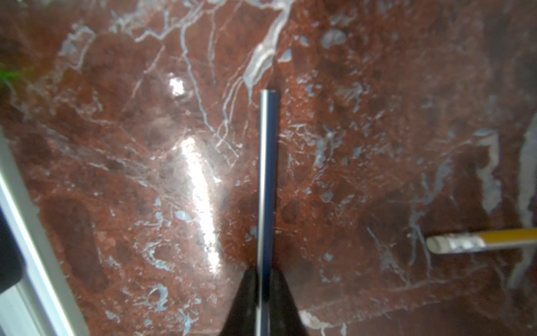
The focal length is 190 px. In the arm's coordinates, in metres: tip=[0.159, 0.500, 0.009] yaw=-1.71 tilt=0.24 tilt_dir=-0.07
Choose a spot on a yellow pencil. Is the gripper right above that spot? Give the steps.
Yellow pencil: pixel (476, 242)
Where the gripper would land: (263, 275)
Gap right in the image ≈ 0.096 m
Gap up in the image ≈ 0.023 m
Image right, in the arm's axes = (cos(yaw), sin(yaw)) = (cos(-1.71), sin(-1.71)) = (-0.139, -0.990)
Image up, in the arm's axes = (-sin(yaw), cos(yaw)) = (0.990, -0.139)
Move = gap right × image right + gap up × image up = 0.096 × (-0.139, -0.990) + 0.023 × (0.990, -0.139) = (0.009, -0.098) m
Goal = tip + move = (0.159, 0.500) + (0.009, -0.098) = (0.168, 0.402) m
Distance to move = √(0.009² + (-0.098)²) = 0.098 m
Lined up (within 0.02 m)? 0.098 ≥ 0.02, so no
